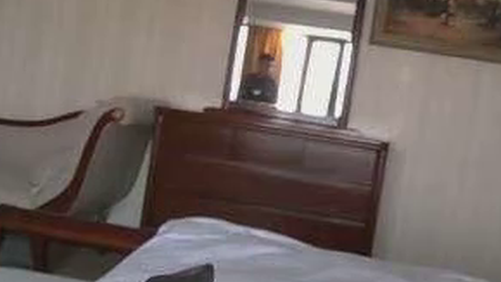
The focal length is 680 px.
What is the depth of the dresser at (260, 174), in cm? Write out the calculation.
Actual size ≈ 110.2 cm
Edges: (150, 162), (380, 189)
Size in pixels = √((380 - 150)² + (189 - 162)²) = 232 px
Depth = focal length × actual size / size in pixels = 680 × 110.2 / 232 = 323.0 cm
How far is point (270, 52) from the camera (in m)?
3.643
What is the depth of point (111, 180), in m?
3.295
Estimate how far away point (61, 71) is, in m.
3.735
